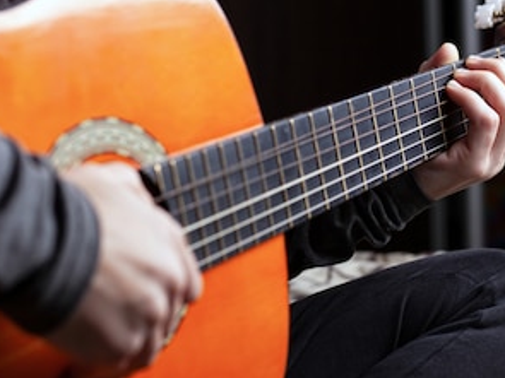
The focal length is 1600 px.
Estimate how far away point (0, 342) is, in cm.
98.1
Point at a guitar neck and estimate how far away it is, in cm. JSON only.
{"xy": [307, 161], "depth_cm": 115.0}
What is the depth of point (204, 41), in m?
1.122
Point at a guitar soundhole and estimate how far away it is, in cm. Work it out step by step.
Position in the image: (105, 142)
Opposite edges: (53, 144), (158, 142)
Apparent size = √((158 − 53)² + (144 − 142)²) = 105 px
Real size ≈ 6.8 cm
Depth = focal length × real size ÷ apparent size = 1600 × 6.8 ÷ 105 = 103.6 cm
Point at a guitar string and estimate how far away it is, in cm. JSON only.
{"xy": [28, 348], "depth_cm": 99.4}
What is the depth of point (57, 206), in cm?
91.9
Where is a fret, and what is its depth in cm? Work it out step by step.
Position in the image: (223, 195)
Opposite edges: (214, 146), (230, 247)
Apparent size = √((230 − 214)² + (247 − 146)²) = 102 px
Real size ≈ 6.9 cm
Depth = focal length × real size ÷ apparent size = 1600 × 6.9 ÷ 102 = 108.2 cm
